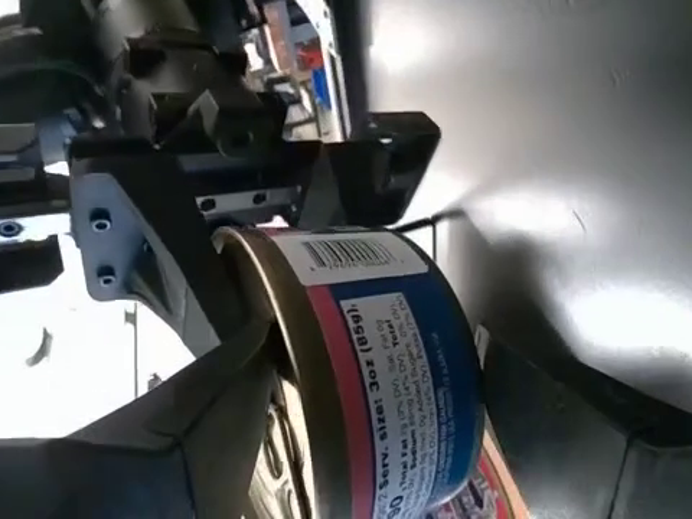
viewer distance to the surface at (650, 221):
17 cm
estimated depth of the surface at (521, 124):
23 cm
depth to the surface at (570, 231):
22 cm
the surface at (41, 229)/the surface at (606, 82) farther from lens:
the surface at (606, 82)
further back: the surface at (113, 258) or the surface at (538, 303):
the surface at (538, 303)
